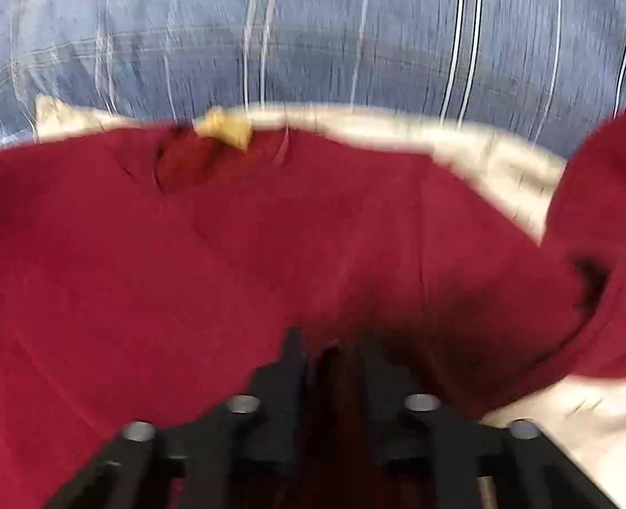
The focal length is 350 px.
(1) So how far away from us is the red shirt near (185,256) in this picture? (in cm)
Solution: The red shirt near (185,256) sits about 14.9 cm away.
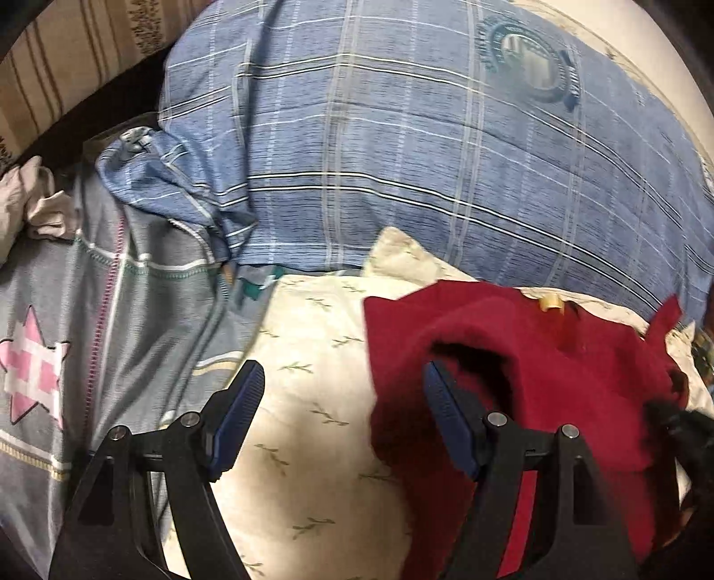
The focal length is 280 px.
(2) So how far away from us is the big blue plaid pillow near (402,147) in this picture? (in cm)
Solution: The big blue plaid pillow near (402,147) sits about 26.2 cm away.
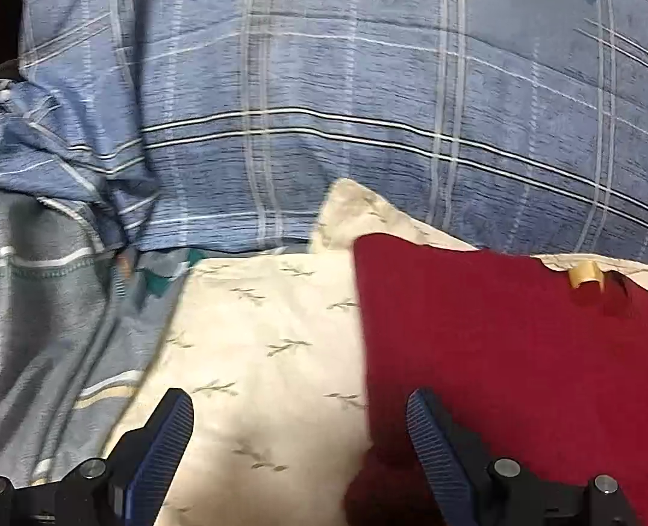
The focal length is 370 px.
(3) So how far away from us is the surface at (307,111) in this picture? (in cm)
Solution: The surface at (307,111) sits about 26.4 cm away.
